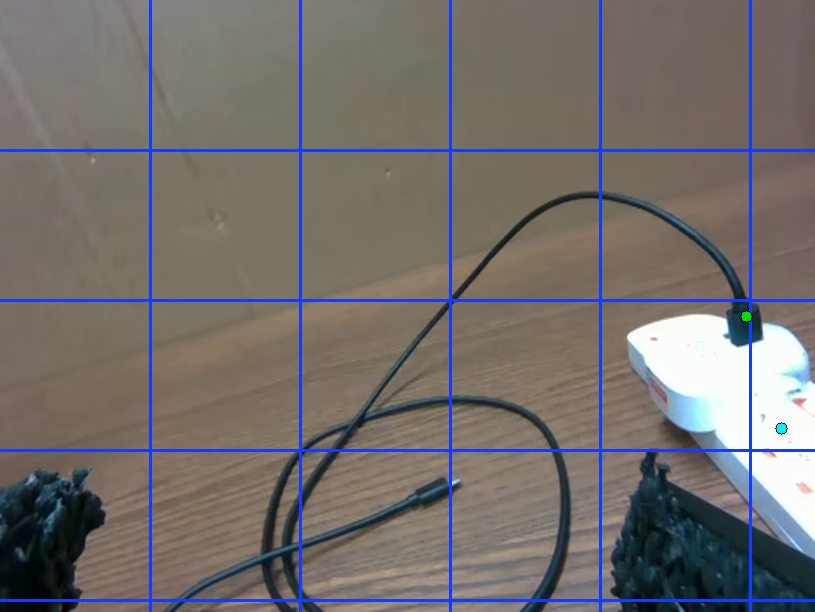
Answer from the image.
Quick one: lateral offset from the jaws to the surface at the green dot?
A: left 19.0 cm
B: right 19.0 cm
B: right 19.0 cm
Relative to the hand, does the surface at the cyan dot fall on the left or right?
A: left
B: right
B: right
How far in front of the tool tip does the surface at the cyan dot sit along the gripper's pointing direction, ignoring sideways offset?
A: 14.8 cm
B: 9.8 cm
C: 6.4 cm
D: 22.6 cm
A: 14.8 cm
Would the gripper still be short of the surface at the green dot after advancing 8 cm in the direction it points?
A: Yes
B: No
A: Yes
